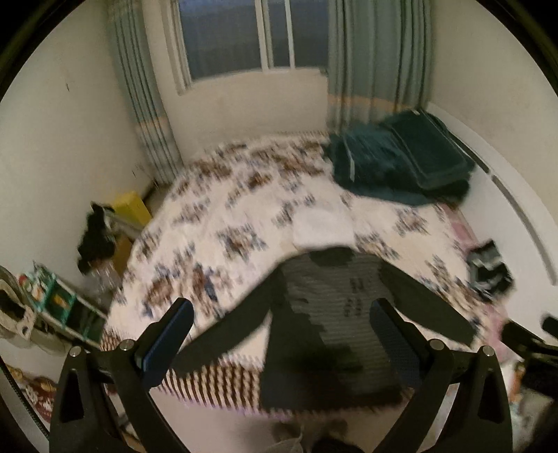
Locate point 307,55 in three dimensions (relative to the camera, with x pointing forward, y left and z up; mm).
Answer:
(1264, -225, 1435)

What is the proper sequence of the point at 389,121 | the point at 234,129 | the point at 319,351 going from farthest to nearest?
the point at 234,129 > the point at 389,121 > the point at 319,351

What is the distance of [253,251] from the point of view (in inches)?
34.31

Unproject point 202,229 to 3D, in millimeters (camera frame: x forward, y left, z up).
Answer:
(985, 367, 22)

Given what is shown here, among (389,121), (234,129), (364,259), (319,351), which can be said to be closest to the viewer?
(319,351)

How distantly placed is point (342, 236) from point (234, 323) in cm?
54.6

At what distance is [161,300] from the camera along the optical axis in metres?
0.738

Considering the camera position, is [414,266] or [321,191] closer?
[414,266]

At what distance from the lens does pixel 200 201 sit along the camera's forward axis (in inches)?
44.25

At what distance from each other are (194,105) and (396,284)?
1952mm

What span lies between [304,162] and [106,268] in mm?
1558

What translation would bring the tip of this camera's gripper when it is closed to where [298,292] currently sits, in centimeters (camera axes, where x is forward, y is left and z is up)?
(57.2, -6.4, -16.4)

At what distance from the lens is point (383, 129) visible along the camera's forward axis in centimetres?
108.5

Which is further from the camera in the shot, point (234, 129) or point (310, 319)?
point (234, 129)

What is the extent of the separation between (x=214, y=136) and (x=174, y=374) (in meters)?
1.828

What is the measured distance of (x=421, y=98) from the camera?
1173mm

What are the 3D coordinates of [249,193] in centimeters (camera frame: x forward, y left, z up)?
(112.2, 15.7, 21.2)

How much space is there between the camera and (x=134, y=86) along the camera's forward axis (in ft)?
4.069

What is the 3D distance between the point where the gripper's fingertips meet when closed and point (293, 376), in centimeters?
53.6

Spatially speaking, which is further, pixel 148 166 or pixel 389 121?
pixel 148 166

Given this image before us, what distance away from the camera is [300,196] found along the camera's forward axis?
1.074 meters

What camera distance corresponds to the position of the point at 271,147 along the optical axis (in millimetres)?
1450

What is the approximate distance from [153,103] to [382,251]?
2073mm

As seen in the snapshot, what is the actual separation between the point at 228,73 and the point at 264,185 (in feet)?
3.980

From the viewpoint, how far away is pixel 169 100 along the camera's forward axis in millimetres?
1489

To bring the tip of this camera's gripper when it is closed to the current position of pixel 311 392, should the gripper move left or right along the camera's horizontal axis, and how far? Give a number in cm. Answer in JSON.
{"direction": "right", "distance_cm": 9.2}

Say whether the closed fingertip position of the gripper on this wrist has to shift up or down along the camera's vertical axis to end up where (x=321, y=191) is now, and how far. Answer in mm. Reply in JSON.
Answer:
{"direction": "up", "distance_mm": 253}
